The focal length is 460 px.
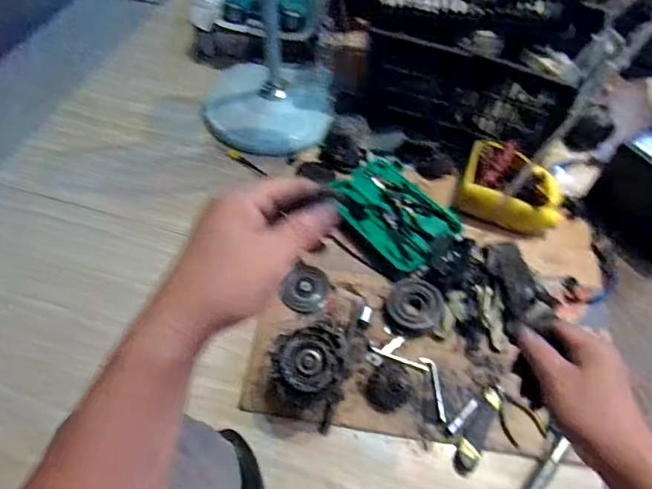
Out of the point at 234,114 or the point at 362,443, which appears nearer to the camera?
the point at 362,443

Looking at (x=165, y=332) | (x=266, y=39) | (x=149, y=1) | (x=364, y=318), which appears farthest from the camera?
(x=149, y=1)

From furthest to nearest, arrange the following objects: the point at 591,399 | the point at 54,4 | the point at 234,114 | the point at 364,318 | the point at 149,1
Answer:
the point at 149,1 > the point at 54,4 > the point at 234,114 > the point at 364,318 > the point at 591,399

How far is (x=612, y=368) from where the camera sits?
0.36 meters

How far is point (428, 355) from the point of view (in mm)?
887

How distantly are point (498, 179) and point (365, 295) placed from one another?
0.39 metres

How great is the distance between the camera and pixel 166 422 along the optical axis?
0.910 feet

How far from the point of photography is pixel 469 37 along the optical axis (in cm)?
108.4

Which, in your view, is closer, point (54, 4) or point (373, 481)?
point (373, 481)

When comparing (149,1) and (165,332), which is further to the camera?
(149,1)

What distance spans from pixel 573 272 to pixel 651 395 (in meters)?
0.27

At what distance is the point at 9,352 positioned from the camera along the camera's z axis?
1406 millimetres

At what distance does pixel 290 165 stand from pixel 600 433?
0.98 metres

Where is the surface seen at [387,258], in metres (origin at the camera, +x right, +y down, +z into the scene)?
(0.129, 0.029, 0.975)

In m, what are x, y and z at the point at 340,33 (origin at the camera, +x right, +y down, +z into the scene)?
(0.049, -0.689, 1.501)

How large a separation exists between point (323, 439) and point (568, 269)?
0.62 metres

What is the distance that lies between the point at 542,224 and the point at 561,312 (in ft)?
0.63

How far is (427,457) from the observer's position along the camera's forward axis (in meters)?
0.81

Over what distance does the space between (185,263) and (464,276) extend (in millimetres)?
789

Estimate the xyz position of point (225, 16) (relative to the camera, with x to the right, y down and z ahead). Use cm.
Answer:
(-30.1, -68.4, 137.8)

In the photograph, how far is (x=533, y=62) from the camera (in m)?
1.06

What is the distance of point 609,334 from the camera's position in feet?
3.07

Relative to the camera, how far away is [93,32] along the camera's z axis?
1.90 meters
